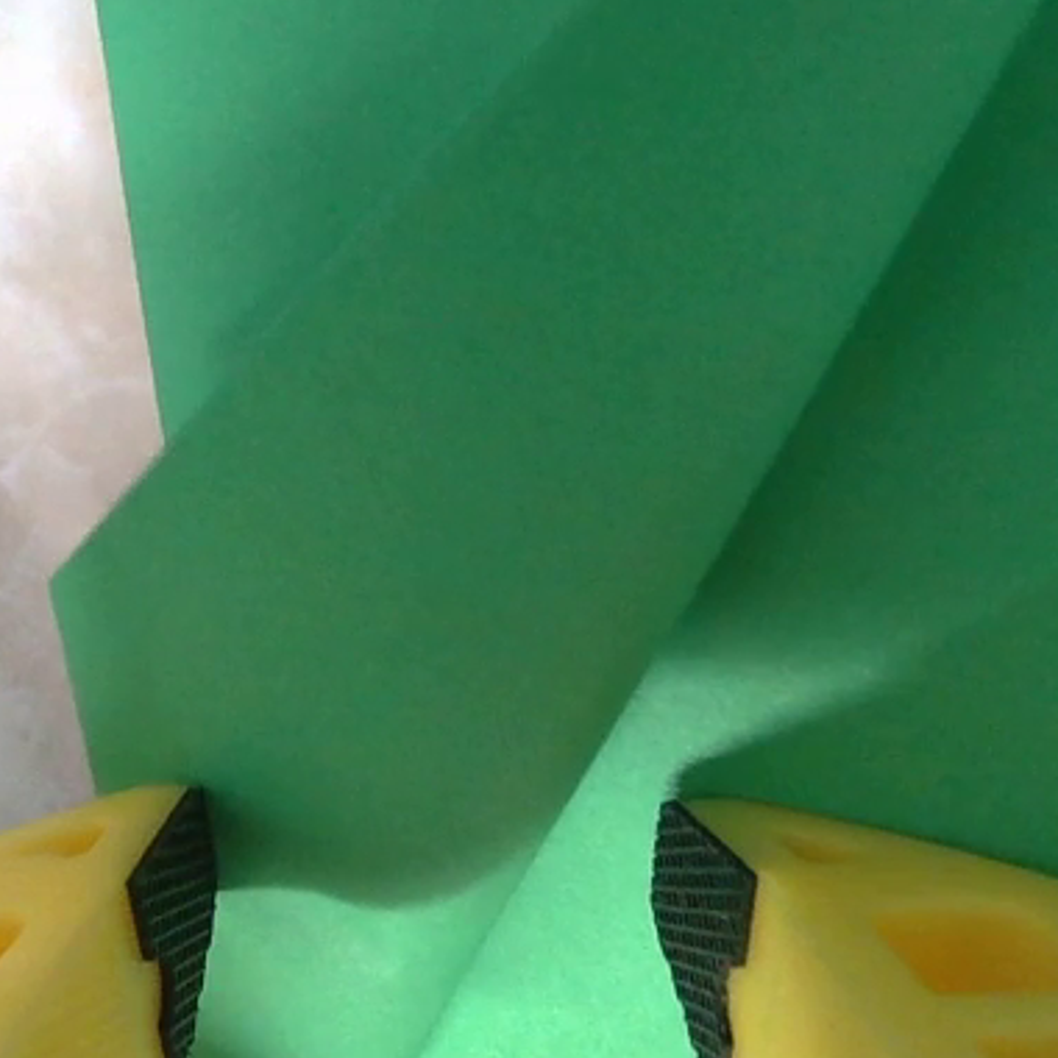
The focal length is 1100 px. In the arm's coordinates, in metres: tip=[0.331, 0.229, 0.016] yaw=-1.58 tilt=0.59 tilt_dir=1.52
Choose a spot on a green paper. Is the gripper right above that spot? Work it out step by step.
Green paper: pixel (407, 552)
Spot straight below the gripper: (453, 834)
Offset right in the picture ≈ -0.004 m
Offset up in the picture ≈ 0.027 m
Picture right, in the arm's axes = (cos(yaw), sin(yaw)) = (cos(-1.58), sin(-1.58)) = (-0.009, -1.000)
Picture up, in the arm's axes = (-sin(yaw), cos(yaw)) = (1.000, -0.009)
Move = offset right × picture right + offset up × picture up = -0.004 × (-0.009, -1.000) + 0.027 × (1.000, -0.009) = (0.027, 0.004) m
New position = tip + move = (0.331, 0.229) + (0.027, 0.004) = (0.358, 0.233) m
Length of the move = √(0.027² + 0.004²) = 0.027 m
Lined up (within 0.02 m)? 0.027 ≥ 0.02, so no
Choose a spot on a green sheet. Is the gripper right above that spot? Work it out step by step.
Green sheet: pixel (549, 79)
Spot straight below the gripper: (453, 834)
Offset right in the picture ≈ 0.004 m
Offset up in the picture ≈ 0.062 m
Picture right, in the arm's axes = (cos(yaw), sin(yaw)) = (cos(-1.58), sin(-1.58)) = (-0.009, -1.000)
Picture up, in the arm's axes = (-sin(yaw), cos(yaw)) = (1.000, -0.009)
Move = offset right × picture right + offset up × picture up = 0.004 × (-0.009, -1.000) + 0.062 × (1.000, -0.009) = (0.062, -0.005) m
New position = tip + move = (0.331, 0.229) + (0.062, -0.005) = (0.393, 0.224) m
Length of the move = √(0.062² + (-0.005)²) = 0.062 m
Lined up (within 0.02 m)? 0.062 ≥ 0.02, so no
